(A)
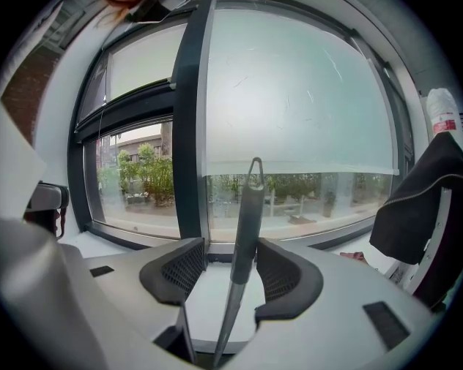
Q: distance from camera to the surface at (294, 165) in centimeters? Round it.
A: Estimated at 43 cm.
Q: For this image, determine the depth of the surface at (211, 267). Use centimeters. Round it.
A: I'd say 38 cm.
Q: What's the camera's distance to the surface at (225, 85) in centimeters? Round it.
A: About 36 cm from the camera.
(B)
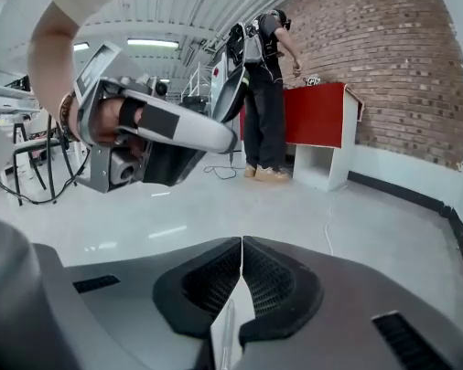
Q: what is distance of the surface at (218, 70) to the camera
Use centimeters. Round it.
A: Estimated at 176 cm.
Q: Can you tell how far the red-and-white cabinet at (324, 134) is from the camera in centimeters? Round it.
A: About 72 cm from the camera.
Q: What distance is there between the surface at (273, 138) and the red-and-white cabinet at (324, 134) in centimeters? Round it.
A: About 36 cm apart.
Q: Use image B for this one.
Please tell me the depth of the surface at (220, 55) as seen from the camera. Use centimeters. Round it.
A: I'd estimate 262 cm.
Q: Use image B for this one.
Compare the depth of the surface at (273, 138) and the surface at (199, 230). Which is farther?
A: I think the surface at (273, 138).
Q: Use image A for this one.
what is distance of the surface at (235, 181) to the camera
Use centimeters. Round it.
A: Close to 44 cm.
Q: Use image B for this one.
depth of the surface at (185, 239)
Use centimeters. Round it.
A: Depth: 50 cm.
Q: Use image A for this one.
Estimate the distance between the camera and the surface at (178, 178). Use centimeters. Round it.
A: 31 cm.
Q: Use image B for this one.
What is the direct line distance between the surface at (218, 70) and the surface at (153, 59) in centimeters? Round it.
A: About 330 cm, straight-line.
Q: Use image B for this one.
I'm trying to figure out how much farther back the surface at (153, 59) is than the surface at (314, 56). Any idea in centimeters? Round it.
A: Looks like 199 cm.
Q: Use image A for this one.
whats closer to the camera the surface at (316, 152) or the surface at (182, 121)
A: the surface at (182, 121)
